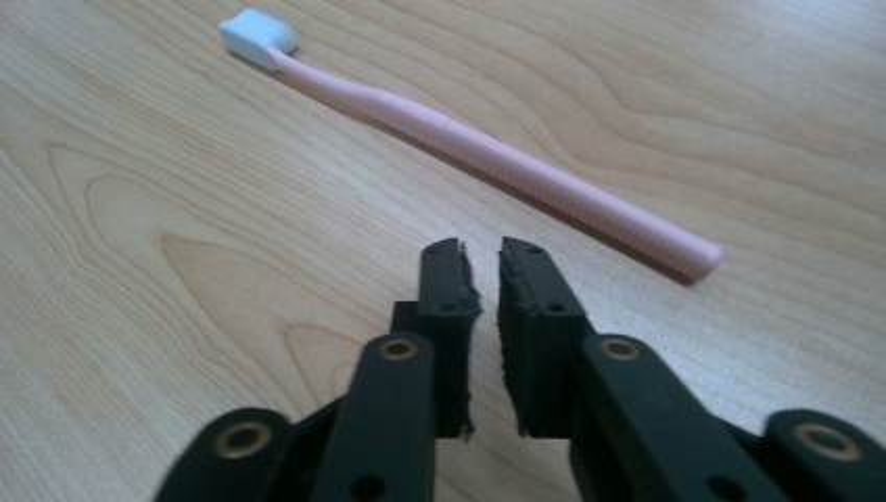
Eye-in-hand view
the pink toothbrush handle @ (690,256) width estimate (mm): 10
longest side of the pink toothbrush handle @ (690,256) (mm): 142
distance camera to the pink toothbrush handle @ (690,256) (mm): 121
